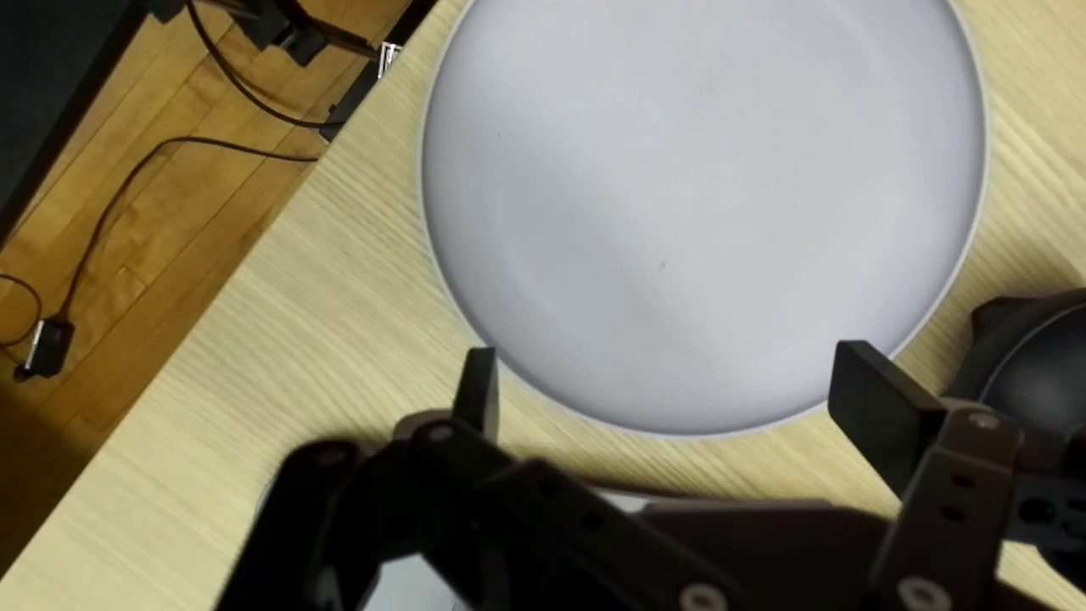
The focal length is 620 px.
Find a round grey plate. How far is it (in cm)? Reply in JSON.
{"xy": [705, 195], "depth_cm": 30.7}
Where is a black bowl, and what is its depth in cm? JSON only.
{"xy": [1036, 364], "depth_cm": 28.7}
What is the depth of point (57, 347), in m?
1.191
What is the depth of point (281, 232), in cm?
32.7
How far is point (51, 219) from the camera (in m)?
1.133
